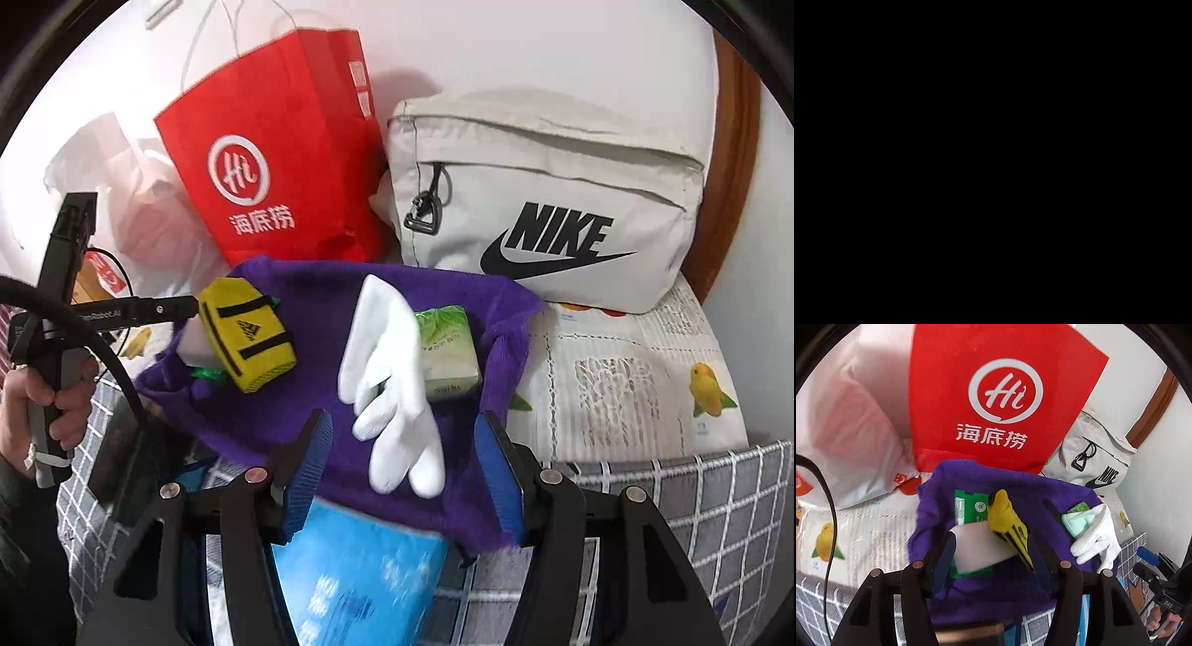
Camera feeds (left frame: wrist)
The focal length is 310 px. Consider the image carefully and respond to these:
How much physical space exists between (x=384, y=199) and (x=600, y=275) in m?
0.223

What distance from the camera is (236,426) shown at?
0.772 ft

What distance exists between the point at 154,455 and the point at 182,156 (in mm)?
320

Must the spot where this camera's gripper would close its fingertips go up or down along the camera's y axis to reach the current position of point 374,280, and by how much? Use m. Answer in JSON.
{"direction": "up", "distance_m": 0.071}

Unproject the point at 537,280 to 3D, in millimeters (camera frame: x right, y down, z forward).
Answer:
(120, -50, 251)

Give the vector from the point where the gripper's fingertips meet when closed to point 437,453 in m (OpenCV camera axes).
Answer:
(0.019, 0.029, 0.035)

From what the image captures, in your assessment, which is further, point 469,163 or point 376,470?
point 469,163

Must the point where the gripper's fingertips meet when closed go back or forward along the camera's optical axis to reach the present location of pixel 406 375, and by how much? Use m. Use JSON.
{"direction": "forward", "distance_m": 0.036}

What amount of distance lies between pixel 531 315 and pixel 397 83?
12.32 inches

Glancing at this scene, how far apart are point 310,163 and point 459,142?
13.1 centimetres

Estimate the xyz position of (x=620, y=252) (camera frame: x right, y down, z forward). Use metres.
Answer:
(0.191, -0.076, 0.211)

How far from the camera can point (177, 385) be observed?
0.262 metres

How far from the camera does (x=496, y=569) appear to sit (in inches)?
5.62

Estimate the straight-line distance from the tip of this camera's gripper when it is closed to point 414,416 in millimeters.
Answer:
26

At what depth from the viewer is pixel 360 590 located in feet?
0.346

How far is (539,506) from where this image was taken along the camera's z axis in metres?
0.066

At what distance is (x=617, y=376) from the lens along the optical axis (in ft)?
0.703

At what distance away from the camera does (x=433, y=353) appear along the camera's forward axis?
0.738ft

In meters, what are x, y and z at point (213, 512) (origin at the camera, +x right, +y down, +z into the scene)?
(-0.052, 0.047, 0.061)

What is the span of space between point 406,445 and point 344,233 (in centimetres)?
21.7

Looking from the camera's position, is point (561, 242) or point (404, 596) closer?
point (404, 596)

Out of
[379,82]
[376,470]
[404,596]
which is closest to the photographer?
[404,596]

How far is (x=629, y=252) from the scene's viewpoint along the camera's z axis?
208mm

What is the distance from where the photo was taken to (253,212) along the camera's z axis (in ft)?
0.946

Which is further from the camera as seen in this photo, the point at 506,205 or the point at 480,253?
the point at 480,253

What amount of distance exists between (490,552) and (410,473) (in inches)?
2.94

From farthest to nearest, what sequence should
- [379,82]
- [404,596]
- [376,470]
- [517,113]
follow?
1. [379,82]
2. [517,113]
3. [376,470]
4. [404,596]
